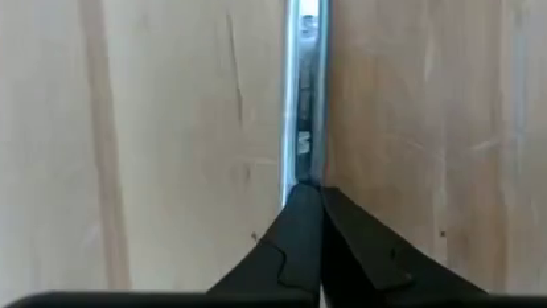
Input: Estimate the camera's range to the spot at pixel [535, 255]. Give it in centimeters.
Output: 10.7 cm.
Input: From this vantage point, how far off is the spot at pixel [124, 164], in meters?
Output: 0.114 m.
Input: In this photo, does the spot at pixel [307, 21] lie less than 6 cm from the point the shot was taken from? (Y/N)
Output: N.
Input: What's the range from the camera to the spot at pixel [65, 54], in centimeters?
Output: 11.0 cm.
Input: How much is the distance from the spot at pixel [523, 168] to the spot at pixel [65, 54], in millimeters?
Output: 120 mm.
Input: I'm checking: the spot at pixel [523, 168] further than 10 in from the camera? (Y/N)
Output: N.
